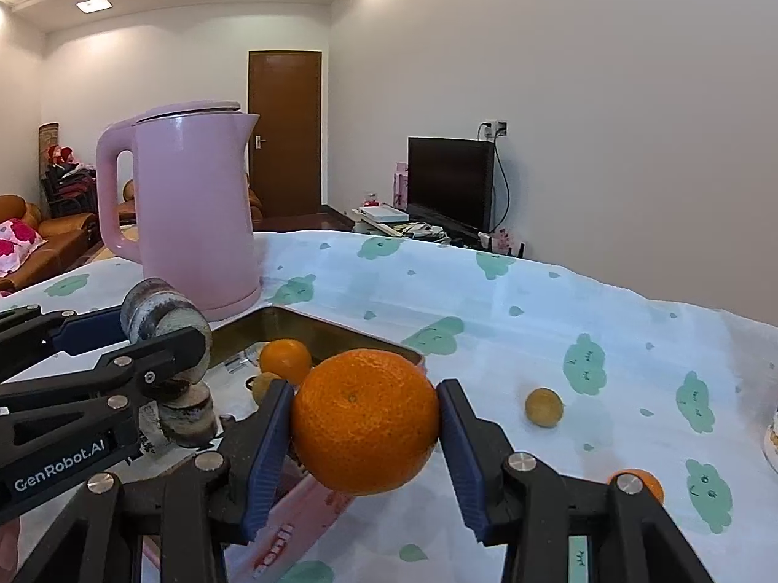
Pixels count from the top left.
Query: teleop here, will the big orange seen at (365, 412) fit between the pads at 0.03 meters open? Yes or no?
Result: No.
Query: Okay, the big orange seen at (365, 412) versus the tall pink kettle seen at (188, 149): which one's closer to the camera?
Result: That would be the big orange.
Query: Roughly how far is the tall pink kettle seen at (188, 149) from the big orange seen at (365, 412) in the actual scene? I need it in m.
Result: 0.324 meters or so.
